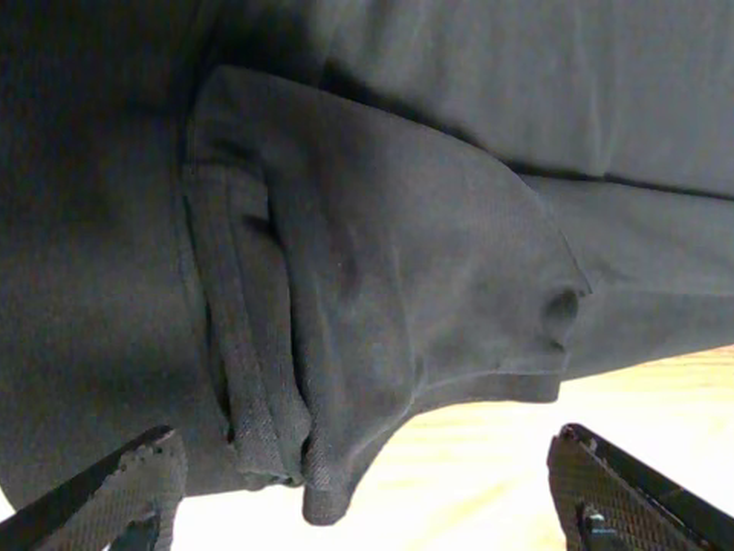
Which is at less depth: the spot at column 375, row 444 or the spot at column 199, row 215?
the spot at column 199, row 215
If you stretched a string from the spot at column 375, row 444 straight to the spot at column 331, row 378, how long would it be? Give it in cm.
around 3.8cm
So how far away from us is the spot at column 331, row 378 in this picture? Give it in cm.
around 15.1cm
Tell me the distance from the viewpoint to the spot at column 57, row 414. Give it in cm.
around 15.1cm
